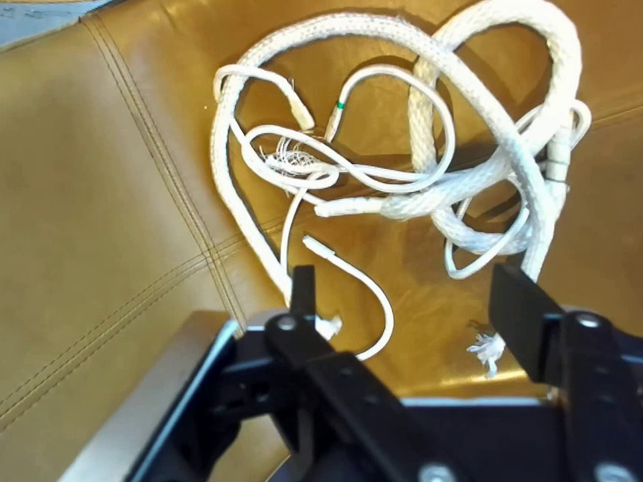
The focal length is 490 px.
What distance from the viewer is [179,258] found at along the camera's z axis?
414 millimetres

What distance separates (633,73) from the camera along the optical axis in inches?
13.29

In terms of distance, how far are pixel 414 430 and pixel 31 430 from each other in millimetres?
295

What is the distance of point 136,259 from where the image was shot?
379mm

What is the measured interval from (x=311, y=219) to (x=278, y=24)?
0.16 m

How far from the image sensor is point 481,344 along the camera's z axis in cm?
42.6

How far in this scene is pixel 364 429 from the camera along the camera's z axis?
7.9cm

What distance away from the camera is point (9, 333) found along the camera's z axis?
0.954 ft

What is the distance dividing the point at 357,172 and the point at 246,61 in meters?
0.12

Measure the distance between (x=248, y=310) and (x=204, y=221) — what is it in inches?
3.59

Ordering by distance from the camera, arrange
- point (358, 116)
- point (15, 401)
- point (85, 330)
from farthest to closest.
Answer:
point (358, 116) > point (85, 330) > point (15, 401)

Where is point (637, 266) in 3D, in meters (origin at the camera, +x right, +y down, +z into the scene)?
(0.245, 0.020, 0.381)

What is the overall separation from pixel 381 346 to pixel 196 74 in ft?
0.92

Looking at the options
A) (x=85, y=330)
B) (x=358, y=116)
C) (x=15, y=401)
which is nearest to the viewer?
(x=15, y=401)

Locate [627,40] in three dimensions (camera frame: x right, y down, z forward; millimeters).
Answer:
(206, -135, 331)

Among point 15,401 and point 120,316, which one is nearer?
point 15,401

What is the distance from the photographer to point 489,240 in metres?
0.38

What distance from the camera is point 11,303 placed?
0.29 m

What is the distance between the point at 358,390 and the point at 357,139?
0.32 metres

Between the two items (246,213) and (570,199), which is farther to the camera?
(246,213)

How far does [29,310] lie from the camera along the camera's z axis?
30.3 centimetres

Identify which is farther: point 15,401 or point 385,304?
point 385,304

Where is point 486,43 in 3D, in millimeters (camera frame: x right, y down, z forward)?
(116, -139, 347)
